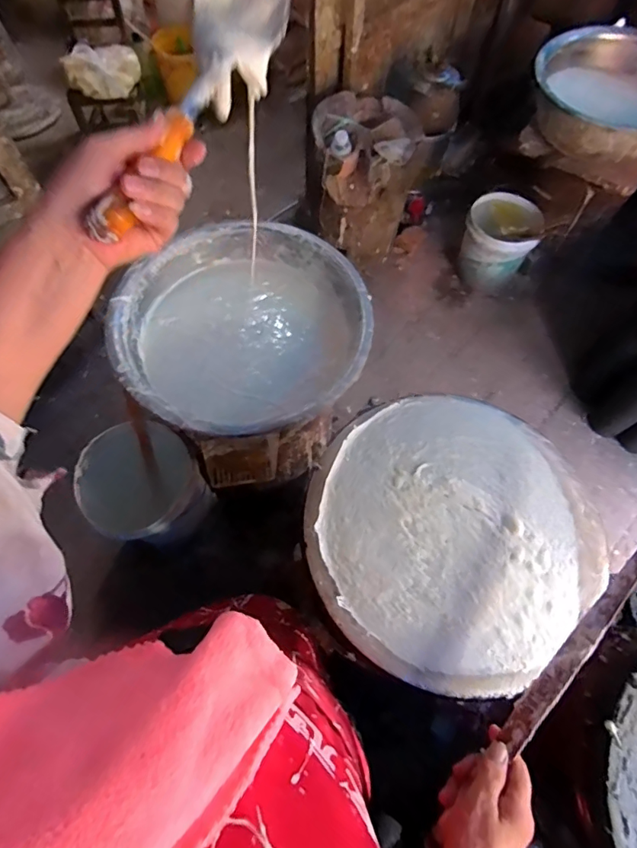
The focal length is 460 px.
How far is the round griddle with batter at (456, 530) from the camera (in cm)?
58.4
